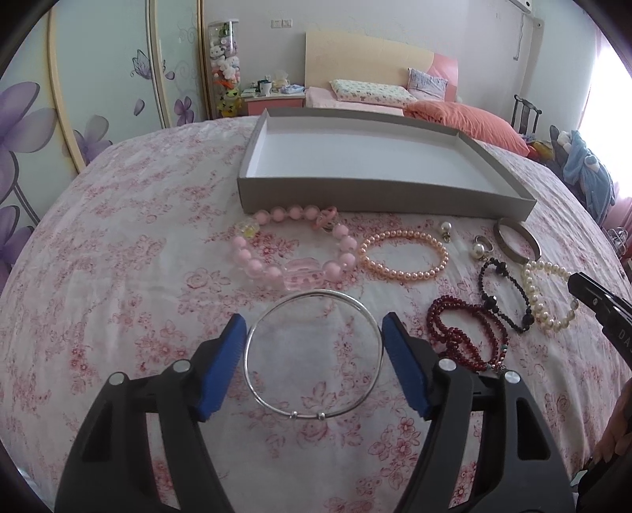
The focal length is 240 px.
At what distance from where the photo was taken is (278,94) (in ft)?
5.103

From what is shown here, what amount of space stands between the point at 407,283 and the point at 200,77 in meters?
2.251

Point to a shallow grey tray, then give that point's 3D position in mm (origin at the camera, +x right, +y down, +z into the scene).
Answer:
[379, 197], at (52, -49, 188)

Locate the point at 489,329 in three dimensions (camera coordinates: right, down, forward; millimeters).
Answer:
(121, 50, 130)

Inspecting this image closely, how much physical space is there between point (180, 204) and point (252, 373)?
0.170 metres

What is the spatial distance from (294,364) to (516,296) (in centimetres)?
18.4

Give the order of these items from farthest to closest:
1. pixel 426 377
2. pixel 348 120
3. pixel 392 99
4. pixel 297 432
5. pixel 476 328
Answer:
pixel 392 99 > pixel 348 120 > pixel 476 328 > pixel 297 432 > pixel 426 377

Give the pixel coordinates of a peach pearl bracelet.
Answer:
(402, 254)

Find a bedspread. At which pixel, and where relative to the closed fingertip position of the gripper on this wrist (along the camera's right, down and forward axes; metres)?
[118,276], offset (-0.155, -0.020, 0.015)

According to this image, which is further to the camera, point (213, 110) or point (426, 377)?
point (213, 110)

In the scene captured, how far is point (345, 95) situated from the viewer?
57.15 inches

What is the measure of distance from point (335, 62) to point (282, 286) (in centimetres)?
218.5

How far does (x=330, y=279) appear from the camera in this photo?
15.2cm

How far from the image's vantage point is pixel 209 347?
0.266 feet

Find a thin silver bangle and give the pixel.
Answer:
(313,353)

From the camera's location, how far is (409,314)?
0.141m

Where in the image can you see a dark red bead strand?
(466, 336)

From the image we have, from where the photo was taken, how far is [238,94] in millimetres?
1603

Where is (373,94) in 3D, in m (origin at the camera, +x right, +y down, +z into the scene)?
(0.423, -1.187, 1.444)

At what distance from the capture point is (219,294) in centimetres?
14.4

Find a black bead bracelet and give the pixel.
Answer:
[504,294]

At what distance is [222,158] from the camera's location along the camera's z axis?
0.861ft

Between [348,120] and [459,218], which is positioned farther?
[348,120]
